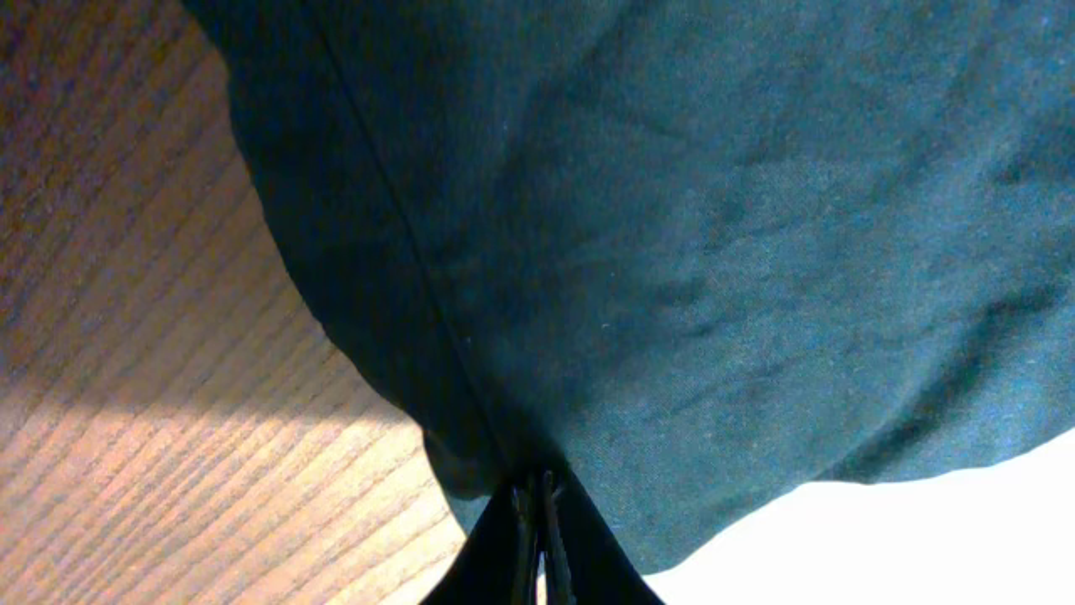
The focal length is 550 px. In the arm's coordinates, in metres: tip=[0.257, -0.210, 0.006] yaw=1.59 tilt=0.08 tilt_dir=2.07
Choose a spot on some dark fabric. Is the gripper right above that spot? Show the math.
Dark fabric: pixel (674, 227)
Where the gripper would land: (534, 456)
Gap right in the picture ≈ 0.023 m
Gap up in the picture ≈ 0.045 m
Picture right, in the arm's axes = (cos(yaw), sin(yaw)) = (cos(1.59), sin(1.59)) = (-0.019, 1.000)
Picture up, in the arm's axes = (-sin(yaw), cos(yaw)) = (-1.000, -0.019)
Move = gap right · picture right + gap up · picture up = 0.023 · (-0.019, 1.000) + 0.045 · (-1.000, -0.019) = (-0.045, 0.022) m
Goal = tip + move = (0.257, -0.210) + (-0.045, 0.022) = (0.212, -0.188) m
Distance to move = √((-0.045)² + 0.022²) = 0.050 m
Lined up (within 0.02 m)? 0.050 ≥ 0.02, so no
